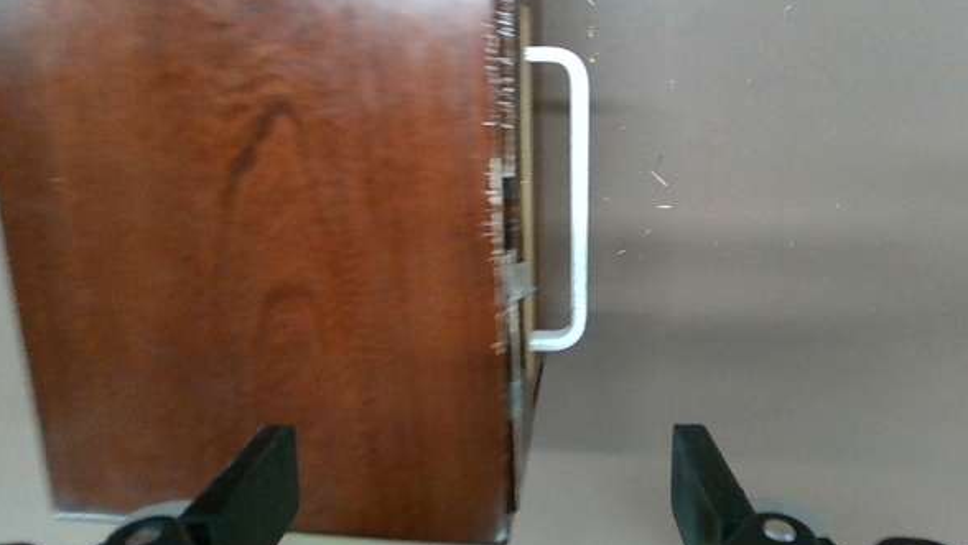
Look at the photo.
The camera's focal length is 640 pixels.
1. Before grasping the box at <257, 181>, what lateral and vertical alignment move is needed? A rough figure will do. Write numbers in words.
Left twelve centimetres, up six centimetres
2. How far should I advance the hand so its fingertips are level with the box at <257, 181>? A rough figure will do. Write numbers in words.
Fourteen centimetres
